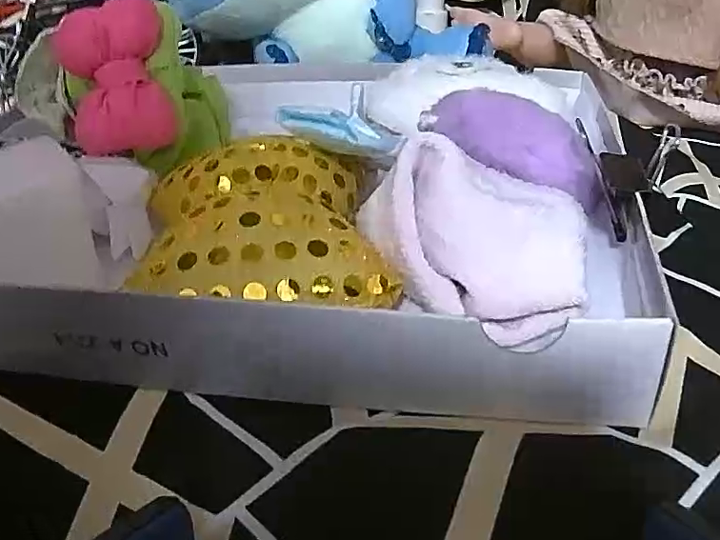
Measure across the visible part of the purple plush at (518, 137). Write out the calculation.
Actual span ≈ 6.0 cm
Opposite edges: (438, 101), (598, 173)
Span in the image = √((598 - 438)² + (173 - 101)²) = 175 px
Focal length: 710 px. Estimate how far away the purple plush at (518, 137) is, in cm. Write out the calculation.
Distance = focal length · actual span / span in the image = 710 · 6.0 / 175 = 24.3 cm
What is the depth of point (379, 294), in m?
0.202
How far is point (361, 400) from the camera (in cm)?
18.4
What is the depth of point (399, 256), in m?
0.203
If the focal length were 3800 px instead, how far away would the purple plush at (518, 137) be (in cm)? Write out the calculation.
Distance = focal length · actual span / span in the image = 3800 · 6.0 / 175 = 130.3 cm
